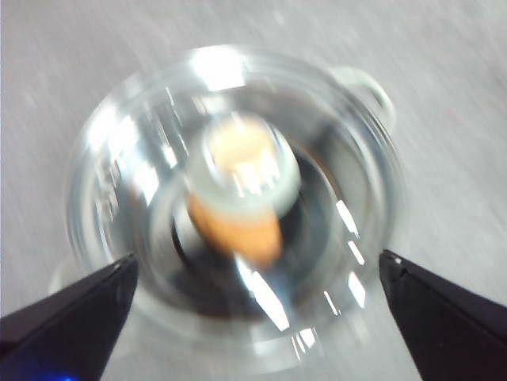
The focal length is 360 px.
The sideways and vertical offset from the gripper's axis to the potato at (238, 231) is 1.7 cm to the left and 5.5 cm down.
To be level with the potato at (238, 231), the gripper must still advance 13.5 cm.
